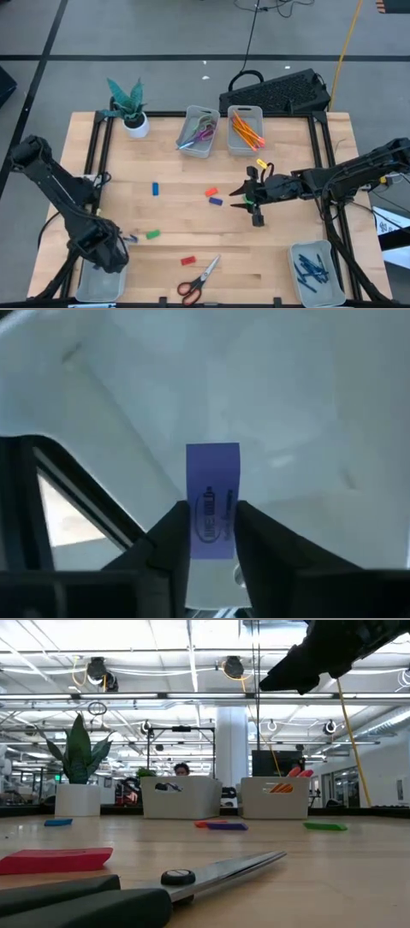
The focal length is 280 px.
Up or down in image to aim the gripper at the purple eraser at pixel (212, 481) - Up.
